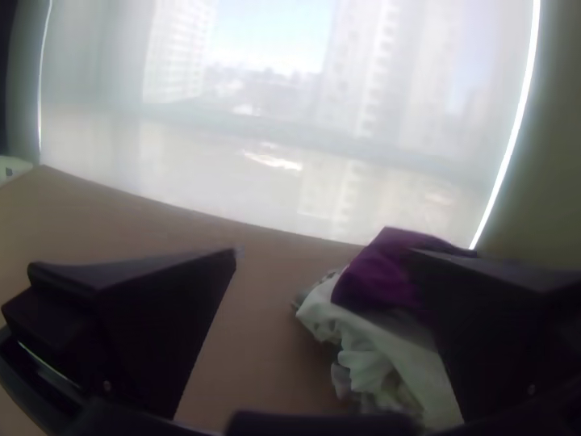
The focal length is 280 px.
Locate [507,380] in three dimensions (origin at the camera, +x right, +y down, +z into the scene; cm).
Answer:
(5.0, 4.2, 4.3)

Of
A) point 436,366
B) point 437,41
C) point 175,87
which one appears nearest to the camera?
point 436,366

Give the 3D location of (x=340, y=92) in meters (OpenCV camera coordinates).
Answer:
(0.127, -0.330, 0.671)

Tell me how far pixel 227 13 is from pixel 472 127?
0.774 meters

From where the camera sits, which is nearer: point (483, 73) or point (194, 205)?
point (483, 73)

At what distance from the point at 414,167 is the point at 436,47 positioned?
35.1 cm

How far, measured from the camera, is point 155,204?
0.628 metres

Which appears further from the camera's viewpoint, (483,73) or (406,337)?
(483,73)

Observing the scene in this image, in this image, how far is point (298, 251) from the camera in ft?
1.860

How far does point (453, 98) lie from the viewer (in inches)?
23.99

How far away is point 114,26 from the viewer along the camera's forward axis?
0.649 meters

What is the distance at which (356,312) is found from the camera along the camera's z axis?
29.3 centimetres

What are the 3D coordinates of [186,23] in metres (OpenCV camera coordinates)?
(-0.334, -0.561, 0.633)

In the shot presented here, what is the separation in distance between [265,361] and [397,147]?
0.627 metres

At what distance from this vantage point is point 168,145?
0.831 m

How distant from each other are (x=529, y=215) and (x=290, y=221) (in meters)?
0.730

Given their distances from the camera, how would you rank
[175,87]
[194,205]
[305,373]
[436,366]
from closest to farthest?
[436,366] → [305,373] → [175,87] → [194,205]

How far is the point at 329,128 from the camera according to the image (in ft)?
2.365

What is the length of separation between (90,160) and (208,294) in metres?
1.174

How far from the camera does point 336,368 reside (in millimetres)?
305

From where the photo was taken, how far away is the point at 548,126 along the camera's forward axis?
1.595ft

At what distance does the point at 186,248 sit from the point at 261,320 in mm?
217

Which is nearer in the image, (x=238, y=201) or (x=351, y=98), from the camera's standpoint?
(x=351, y=98)
